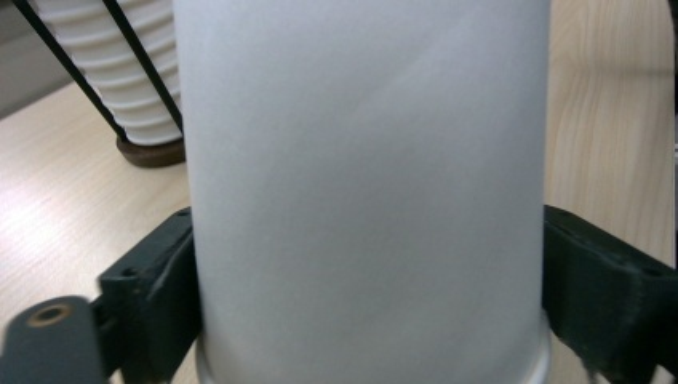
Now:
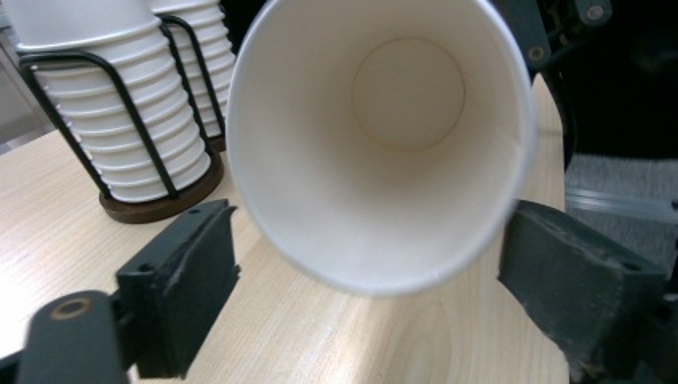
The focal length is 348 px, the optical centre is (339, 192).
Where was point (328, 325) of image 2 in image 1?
hidden
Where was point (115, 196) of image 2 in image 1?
[130, 138]
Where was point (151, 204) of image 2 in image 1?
[165, 147]
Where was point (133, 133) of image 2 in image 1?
[136, 64]
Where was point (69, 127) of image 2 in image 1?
[72, 60]
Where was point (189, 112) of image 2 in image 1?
hidden
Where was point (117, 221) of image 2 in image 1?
[133, 165]
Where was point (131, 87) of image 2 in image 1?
[128, 7]
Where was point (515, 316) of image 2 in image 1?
hidden
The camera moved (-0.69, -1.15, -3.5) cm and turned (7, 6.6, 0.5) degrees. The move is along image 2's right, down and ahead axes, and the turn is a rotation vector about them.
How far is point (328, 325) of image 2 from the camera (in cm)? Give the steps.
Same point in image 1: hidden, so can't triangulate
Depth ≈ 18.9 cm
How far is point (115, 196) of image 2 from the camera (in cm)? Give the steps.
Same point in image 1: (130, 138)
Lens distortion: small
Without the rotation = (130, 138) rotated by (-7, -6.6, -0.5) degrees = (74, 181)
Parallax in x = 74 − 115 = -41 px
Pixels from centre = 74 − 339 = -265 px
Depth = (focal length × move right − pixels from centre × move ahead) ÷ parallax = (348 × (-0.69) − (-265) × (-3.5)) ÷ (-41) = (-240.12 − 927.5) ÷ (-41) = -1167.62 ÷ (-41) = 28.5 cm
